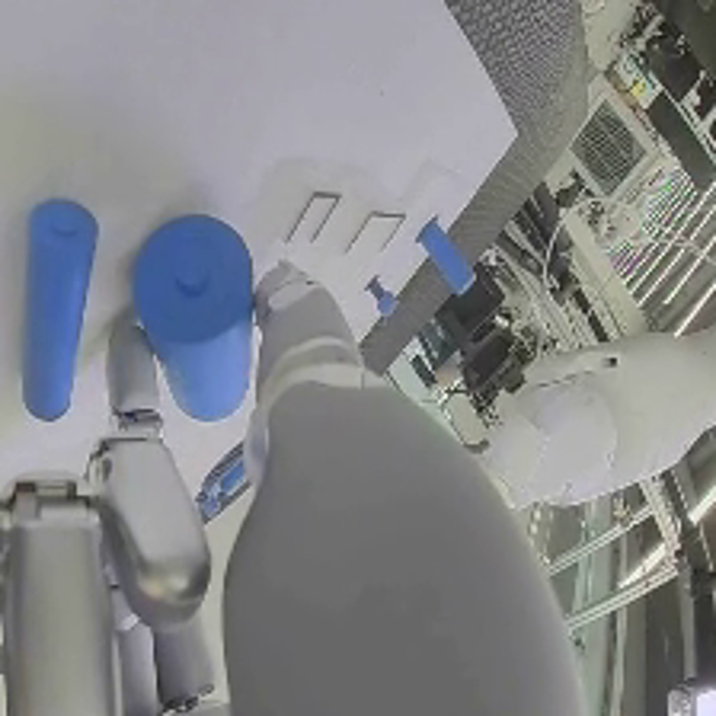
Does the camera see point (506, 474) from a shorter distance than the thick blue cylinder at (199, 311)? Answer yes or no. no
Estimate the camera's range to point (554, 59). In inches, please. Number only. 11.9
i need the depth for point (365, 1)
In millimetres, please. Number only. 116
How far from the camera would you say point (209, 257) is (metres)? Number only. 0.113
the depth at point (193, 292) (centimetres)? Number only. 11.0
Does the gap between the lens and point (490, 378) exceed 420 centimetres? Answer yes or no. no
